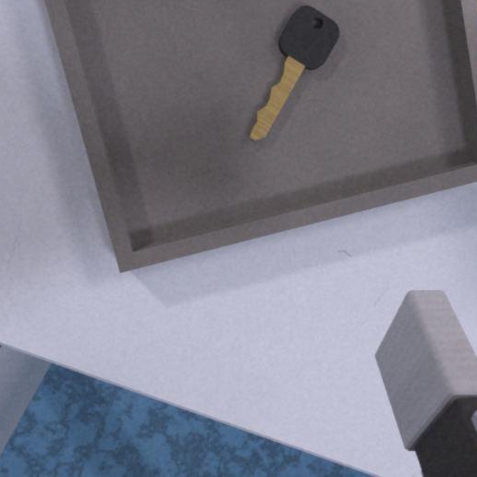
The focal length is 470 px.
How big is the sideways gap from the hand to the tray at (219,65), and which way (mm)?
Estimate: 13 millimeters right.
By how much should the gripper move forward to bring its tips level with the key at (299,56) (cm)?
10.2 centimeters or so.
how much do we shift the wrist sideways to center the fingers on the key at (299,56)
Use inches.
Close to 1.6 inches right.
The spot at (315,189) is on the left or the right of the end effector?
For the spot at (315,189), it's right.
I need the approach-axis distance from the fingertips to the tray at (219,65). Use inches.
The tray at (219,65) is 4.0 inches ahead.
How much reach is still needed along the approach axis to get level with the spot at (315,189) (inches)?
3.0 inches in the pointing direction.
